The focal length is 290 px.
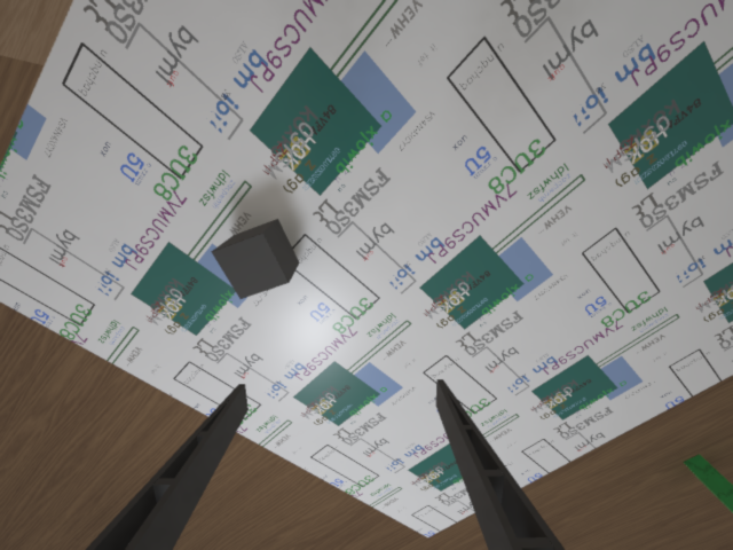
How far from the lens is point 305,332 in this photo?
0.885 ft

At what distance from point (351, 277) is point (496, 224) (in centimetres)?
12.3

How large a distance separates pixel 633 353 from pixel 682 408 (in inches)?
63.53

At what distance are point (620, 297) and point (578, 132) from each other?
0.497ft

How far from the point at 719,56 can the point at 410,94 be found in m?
0.197

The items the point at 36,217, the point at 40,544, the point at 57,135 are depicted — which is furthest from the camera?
the point at 40,544

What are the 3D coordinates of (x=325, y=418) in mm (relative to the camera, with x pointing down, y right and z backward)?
(154, -44, -316)

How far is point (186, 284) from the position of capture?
248 mm

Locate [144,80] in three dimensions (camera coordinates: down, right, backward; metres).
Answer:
(-0.124, -0.141, -0.188)

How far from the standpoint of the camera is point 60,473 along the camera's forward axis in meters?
1.419

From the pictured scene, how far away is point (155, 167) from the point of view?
0.209 m

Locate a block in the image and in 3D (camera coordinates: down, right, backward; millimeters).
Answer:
(257, 259), at (-10, -74, -198)

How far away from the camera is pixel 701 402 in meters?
1.294

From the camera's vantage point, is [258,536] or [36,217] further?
[258,536]

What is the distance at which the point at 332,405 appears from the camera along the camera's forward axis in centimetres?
30.8

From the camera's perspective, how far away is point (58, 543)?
1.672 m

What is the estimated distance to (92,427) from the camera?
1294mm

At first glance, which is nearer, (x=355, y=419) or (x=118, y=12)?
(x=118, y=12)
